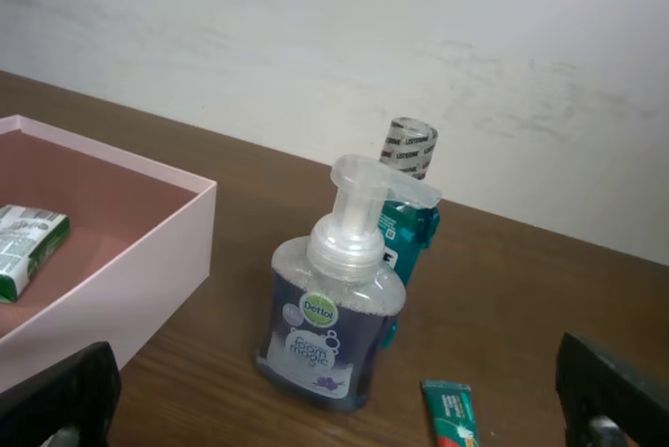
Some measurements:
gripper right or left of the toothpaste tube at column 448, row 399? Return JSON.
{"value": "left"}
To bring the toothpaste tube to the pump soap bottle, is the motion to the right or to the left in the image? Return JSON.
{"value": "left"}
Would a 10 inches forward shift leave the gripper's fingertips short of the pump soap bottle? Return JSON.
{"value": false}
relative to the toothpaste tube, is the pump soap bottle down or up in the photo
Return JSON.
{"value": "up"}
